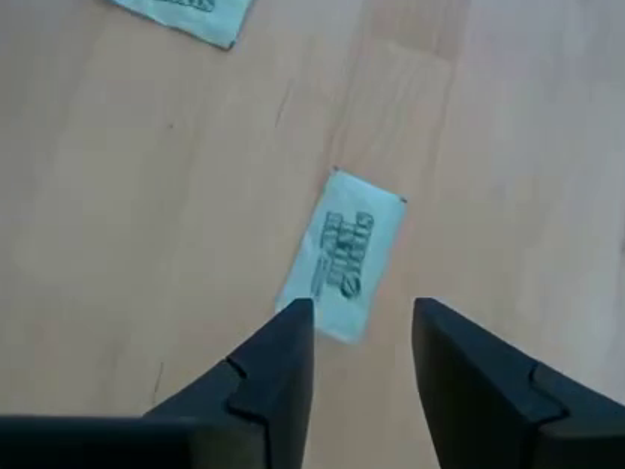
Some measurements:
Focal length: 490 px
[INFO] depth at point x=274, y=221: 7.7 inches.
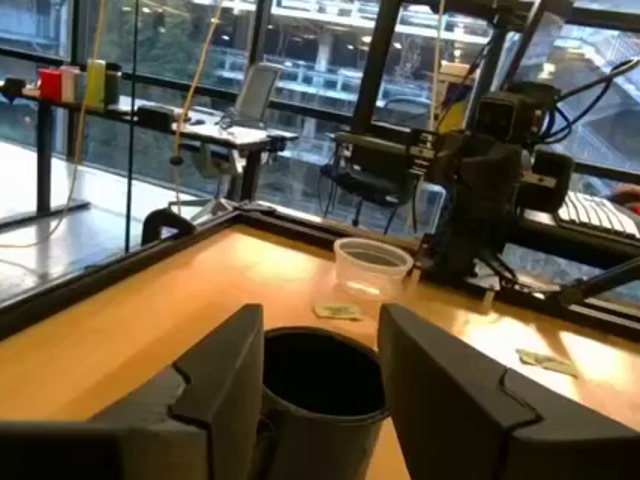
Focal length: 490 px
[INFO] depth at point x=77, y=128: 126.0 inches.
